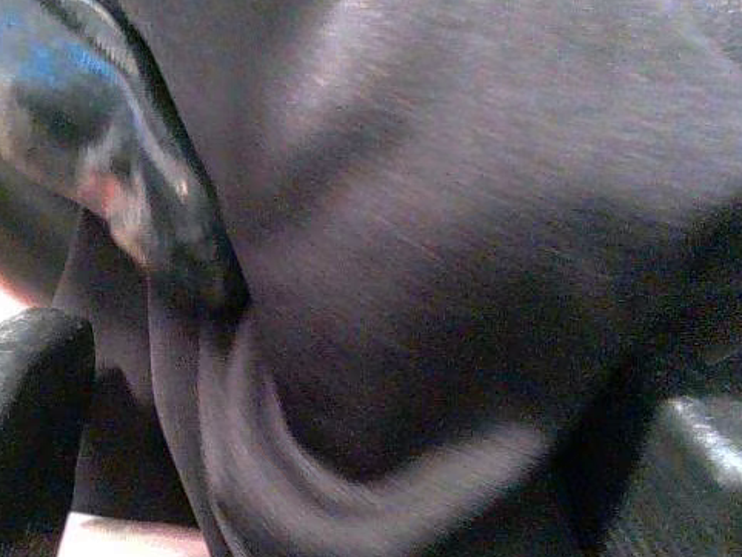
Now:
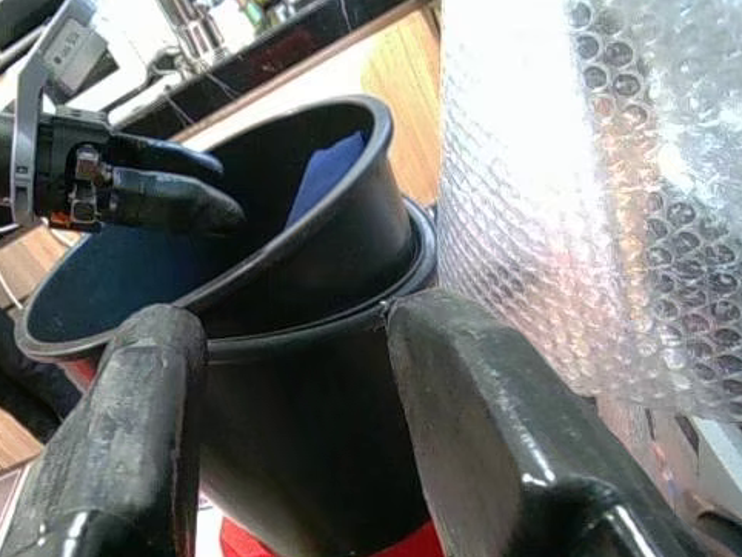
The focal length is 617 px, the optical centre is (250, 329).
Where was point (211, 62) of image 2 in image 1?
out of view
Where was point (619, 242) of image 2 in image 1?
out of view
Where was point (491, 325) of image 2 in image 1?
moved
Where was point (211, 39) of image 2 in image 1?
out of view
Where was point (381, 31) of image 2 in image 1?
out of view
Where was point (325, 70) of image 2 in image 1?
out of view
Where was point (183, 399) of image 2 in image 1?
on the gripper
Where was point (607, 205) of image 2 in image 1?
out of view
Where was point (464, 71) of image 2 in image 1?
out of view
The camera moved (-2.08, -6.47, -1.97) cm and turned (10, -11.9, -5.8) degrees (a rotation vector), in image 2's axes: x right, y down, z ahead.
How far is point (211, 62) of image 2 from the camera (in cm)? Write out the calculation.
Match in image 1: out of view, so can't triangulate
Depth by eye: about 103.5 cm
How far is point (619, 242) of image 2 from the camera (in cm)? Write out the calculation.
Match in image 1: out of view, so can't triangulate
Depth by eye: about 20.4 cm
